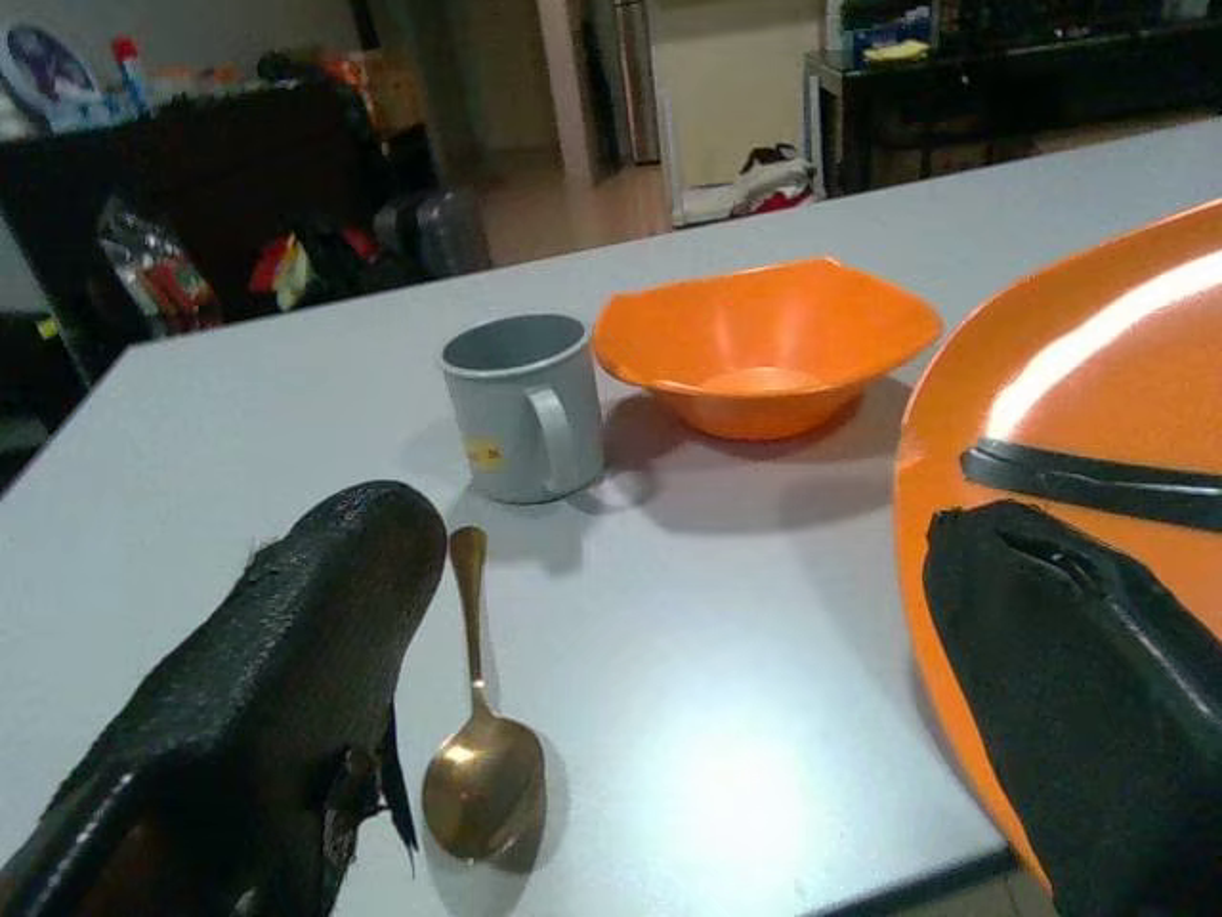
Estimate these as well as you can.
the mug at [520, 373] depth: 36.9 cm
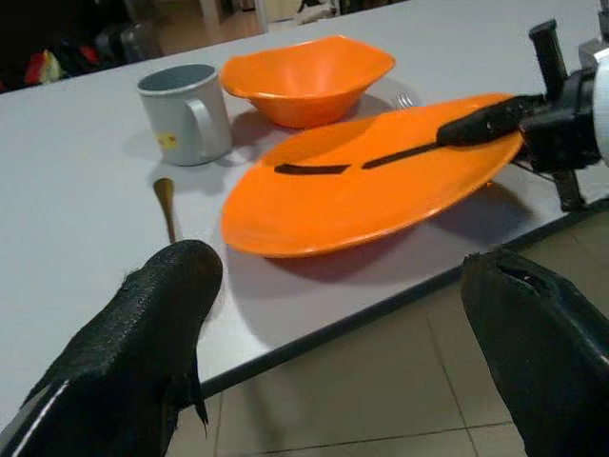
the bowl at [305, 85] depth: 48.2 cm
